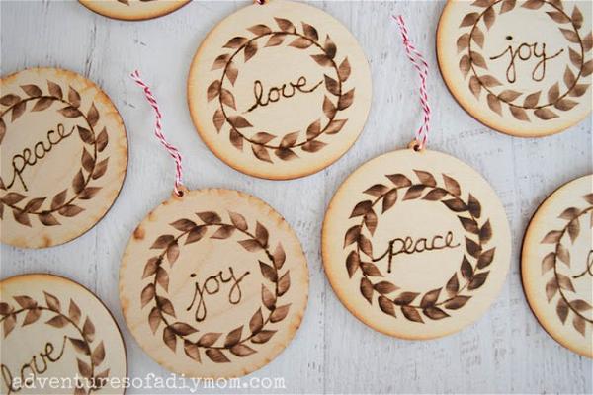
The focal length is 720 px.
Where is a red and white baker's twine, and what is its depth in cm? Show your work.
Location: (423, 79)
Edges: (400, 15), (423, 147)
Span in pixels = √((423 - 400)² + (147 - 15)²) = 134 px
Physical span ≈ 6.5 cm
Depth = focal length × physical span / span in pixels = 720 × 6.5 / 134 = 34.9 cm
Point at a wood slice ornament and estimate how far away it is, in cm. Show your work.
Location: (416, 239)
Edges: (398, 17), (419, 337)
Span in pixels = √((419 - 398)² + (337 - 17)²) = 321 px
Physical span ≈ 15.2 cm
Depth = focal length × physical span / span in pixels = 720 × 15.2 / 321 = 34.1 cm
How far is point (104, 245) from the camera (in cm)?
35.5
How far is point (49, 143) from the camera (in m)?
0.353
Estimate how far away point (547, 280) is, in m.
0.343
